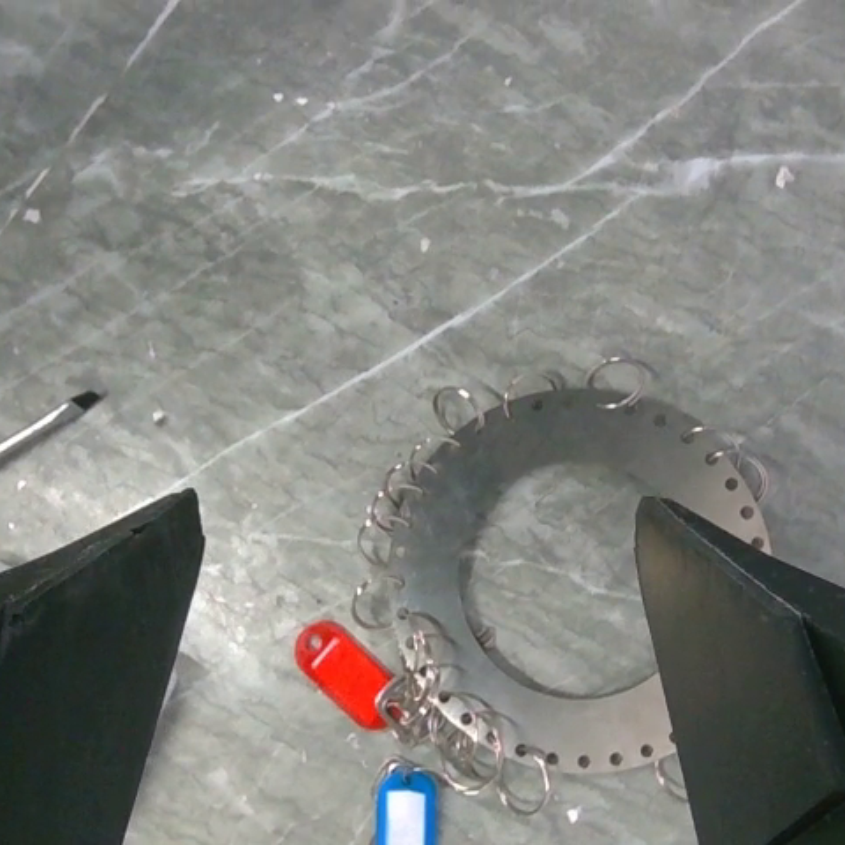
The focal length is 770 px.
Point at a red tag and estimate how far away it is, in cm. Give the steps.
Pixel: (338, 664)
Endpoints: (304, 630), (376, 702)
Size in pixels = √((376 - 304)² + (702 - 630)²) = 102 px
Real size ≈ 3.9 cm
Depth = focal length · real size / size in pixels = 770 · 3.9 / 102 = 29.4 cm
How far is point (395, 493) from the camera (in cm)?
29.9
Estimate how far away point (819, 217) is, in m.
0.287
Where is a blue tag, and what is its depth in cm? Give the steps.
Pixel: (416, 805)
Endpoints: (377, 805), (437, 805)
Size in pixels = 437 - 377 = 60 px
Real size ≈ 2.2 cm
Depth = focal length · real size / size in pixels = 770 · 2.2 / 60 = 28.2 cm
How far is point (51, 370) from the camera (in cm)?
32.7
